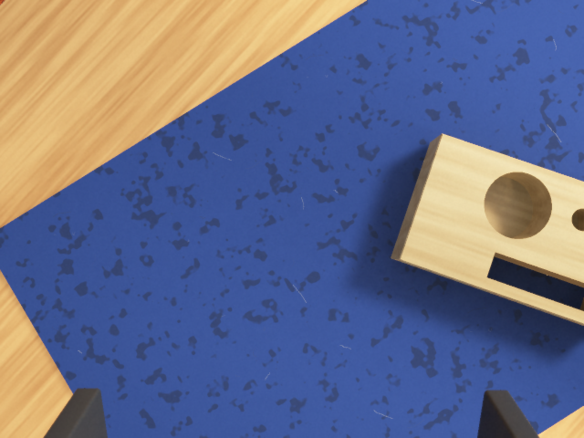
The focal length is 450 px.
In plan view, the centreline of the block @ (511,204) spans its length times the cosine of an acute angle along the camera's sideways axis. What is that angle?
19°

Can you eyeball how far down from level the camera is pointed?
87°

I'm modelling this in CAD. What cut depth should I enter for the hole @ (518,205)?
0.018 m

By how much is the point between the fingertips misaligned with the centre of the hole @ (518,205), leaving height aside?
0.117 m

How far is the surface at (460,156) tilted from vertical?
90°

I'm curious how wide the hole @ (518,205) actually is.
0.032 m

